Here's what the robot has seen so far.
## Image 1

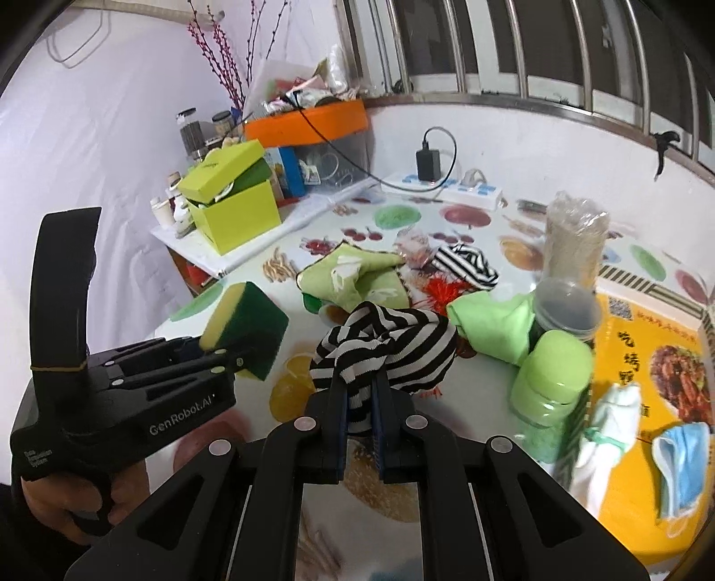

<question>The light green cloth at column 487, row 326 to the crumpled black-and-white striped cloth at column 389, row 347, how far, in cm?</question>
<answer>13.0 cm</answer>
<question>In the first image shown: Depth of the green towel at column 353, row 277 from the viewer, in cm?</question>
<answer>25.8 cm</answer>
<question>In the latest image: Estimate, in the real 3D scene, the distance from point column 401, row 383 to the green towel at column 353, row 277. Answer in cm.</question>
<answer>15.1 cm</answer>
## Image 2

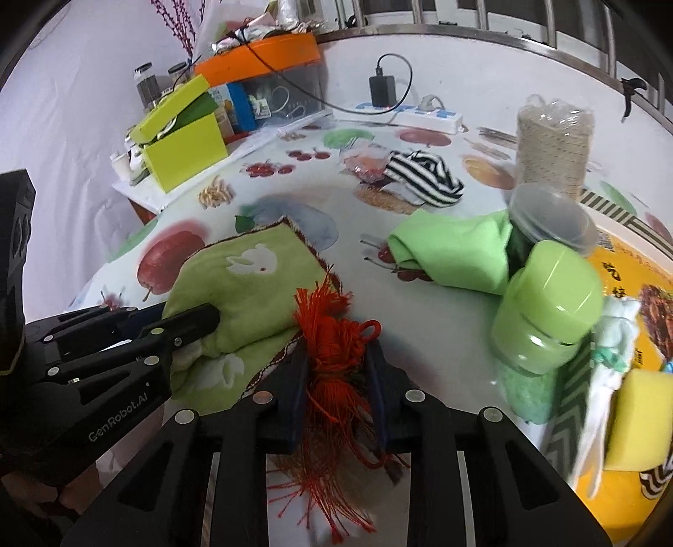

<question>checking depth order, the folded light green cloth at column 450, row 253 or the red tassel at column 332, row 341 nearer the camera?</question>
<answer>the red tassel</answer>
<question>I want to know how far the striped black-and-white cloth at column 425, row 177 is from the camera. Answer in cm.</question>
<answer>20.5 cm</answer>
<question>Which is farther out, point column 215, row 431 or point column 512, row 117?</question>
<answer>point column 512, row 117</answer>
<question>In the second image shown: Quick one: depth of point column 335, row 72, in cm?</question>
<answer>48.5 cm</answer>
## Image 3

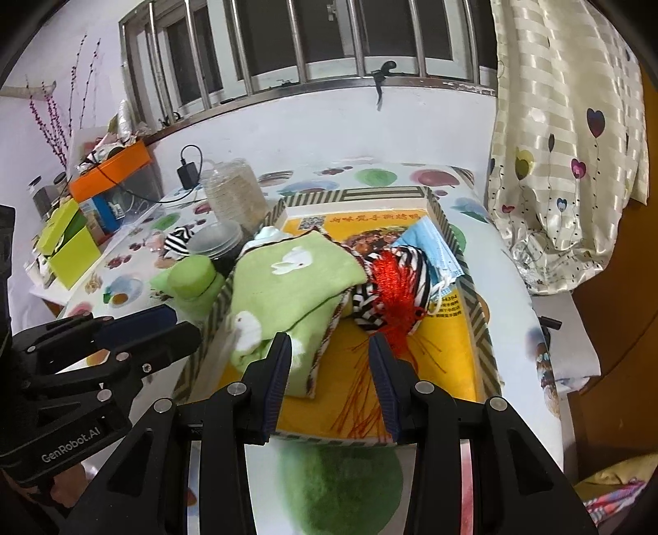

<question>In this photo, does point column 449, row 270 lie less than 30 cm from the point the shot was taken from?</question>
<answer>yes</answer>
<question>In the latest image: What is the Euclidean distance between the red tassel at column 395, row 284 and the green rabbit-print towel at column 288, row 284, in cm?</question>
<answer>8.5 cm</answer>
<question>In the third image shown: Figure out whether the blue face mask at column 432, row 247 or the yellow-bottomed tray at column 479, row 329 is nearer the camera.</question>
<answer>the yellow-bottomed tray</answer>
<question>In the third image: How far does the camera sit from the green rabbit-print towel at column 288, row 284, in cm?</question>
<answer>20.1 cm</answer>
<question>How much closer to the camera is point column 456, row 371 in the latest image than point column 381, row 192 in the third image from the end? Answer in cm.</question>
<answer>40.3 cm</answer>
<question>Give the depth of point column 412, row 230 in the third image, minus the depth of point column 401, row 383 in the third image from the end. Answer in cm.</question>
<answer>12.2 cm</answer>
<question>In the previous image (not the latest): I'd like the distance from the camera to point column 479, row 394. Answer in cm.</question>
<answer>11.5 cm</answer>
